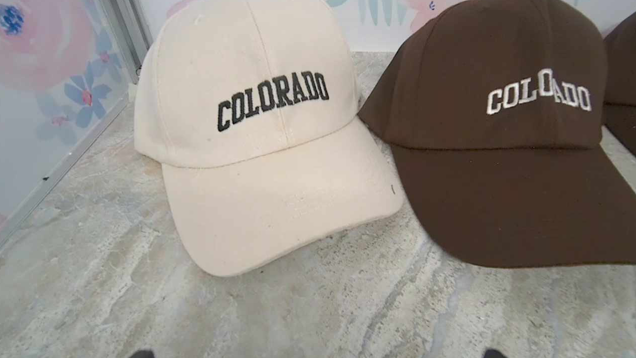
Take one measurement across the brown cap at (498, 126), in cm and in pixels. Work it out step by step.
True span ≈ 18.8 cm
Opposite edges: (455, 5), (547, 264)
Span in pixels = sqrt((547 - 455)^2 + (264 - 5)^2) = 275 px
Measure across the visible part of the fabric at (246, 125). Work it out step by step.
True span ≈ 17.2 cm
Opposite edges: (157, 161), (355, 83)
Span in pixels = sqrt((355 - 157)^2 + (161 - 83)^2) = 213 px
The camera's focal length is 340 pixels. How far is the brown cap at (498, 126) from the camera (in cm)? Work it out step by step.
Depth = focal length * true span / span in pixels = 340 * 18.8 / 275 = 23.2 cm
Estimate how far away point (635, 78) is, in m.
0.295
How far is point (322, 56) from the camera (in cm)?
25.4
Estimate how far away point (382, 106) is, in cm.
28.8
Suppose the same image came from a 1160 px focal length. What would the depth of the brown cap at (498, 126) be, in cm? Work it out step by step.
Depth = focal length * true span / span in pixels = 1160 * 18.8 / 275 = 79.3 cm
